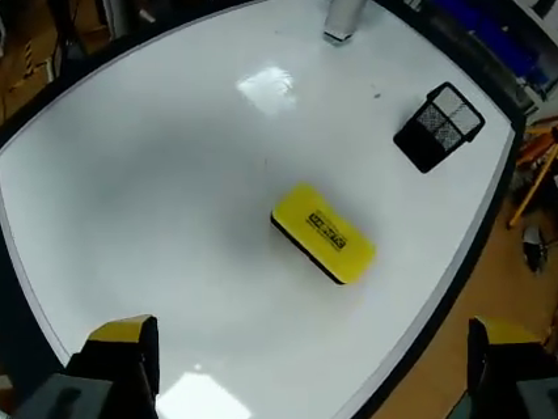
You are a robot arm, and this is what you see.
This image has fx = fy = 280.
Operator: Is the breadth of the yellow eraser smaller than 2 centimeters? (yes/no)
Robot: No.
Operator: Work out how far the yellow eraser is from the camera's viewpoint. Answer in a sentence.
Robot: Seen from the camera, the yellow eraser lies at a depth of 27.6 centimeters.
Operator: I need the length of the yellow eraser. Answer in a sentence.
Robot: In real life, the yellow eraser is about 11.2 centimeters long.
